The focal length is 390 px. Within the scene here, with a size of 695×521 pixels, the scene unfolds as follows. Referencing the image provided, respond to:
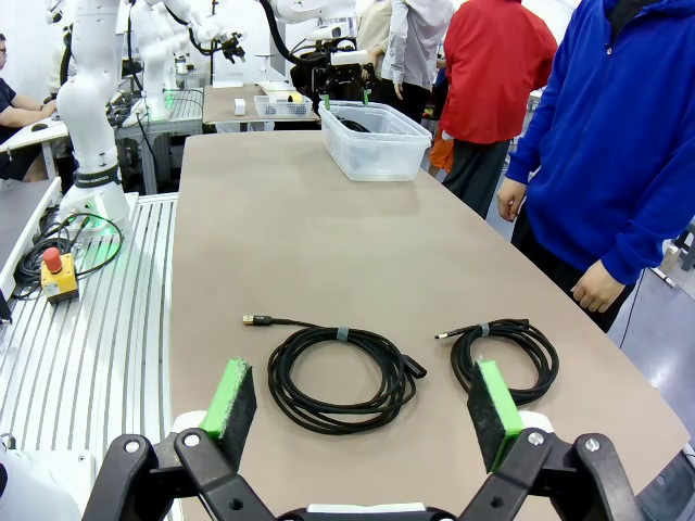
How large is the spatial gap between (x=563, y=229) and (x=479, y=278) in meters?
0.336

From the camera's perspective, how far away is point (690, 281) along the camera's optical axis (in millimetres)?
2443

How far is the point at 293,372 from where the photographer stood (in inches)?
16.40

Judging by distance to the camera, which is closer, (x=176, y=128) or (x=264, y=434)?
(x=264, y=434)

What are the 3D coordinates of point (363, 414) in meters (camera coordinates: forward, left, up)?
(0.357, -0.012, -0.138)

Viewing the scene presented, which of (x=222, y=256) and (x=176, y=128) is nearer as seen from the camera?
(x=222, y=256)

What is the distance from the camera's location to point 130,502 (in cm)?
7.6

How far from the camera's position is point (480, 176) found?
194.8 cm

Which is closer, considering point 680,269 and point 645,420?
point 645,420

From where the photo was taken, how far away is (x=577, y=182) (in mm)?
705

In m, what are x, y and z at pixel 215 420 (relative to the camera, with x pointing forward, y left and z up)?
(0.109, 0.041, -0.046)

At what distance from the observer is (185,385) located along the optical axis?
0.383 meters

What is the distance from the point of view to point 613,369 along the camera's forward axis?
453 millimetres

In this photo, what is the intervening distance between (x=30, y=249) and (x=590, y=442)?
3.475 ft

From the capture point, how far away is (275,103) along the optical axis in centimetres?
204.7

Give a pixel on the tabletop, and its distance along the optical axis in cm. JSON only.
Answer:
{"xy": [327, 217], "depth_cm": 71.3}

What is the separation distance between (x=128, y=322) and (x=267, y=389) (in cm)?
40.1

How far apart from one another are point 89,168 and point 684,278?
153.48 inches
